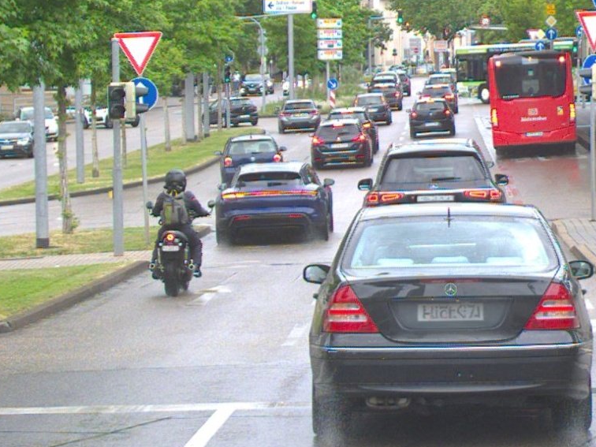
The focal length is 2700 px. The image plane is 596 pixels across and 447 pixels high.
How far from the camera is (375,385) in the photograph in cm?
1511

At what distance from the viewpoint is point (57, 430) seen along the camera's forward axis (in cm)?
1745

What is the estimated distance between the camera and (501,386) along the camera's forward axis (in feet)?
49.1

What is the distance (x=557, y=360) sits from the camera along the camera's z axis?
15.0 metres

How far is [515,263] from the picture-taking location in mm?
15605

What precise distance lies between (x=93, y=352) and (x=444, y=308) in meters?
9.98

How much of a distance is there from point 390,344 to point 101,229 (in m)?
35.4

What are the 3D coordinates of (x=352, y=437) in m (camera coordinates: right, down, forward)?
(0.31, 1.23, 15.62)

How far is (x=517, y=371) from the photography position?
590 inches

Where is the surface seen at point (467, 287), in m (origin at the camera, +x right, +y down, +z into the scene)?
(0.95, 0.35, 15.07)

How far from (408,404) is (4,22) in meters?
17.0

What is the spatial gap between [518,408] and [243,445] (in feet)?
5.54

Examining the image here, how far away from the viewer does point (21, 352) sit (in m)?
24.8

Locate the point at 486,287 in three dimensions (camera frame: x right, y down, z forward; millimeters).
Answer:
(1053, 354, 15085)

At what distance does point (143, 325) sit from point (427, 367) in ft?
43.4

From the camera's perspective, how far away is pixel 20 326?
2778 centimetres

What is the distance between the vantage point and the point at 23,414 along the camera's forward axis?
1850cm
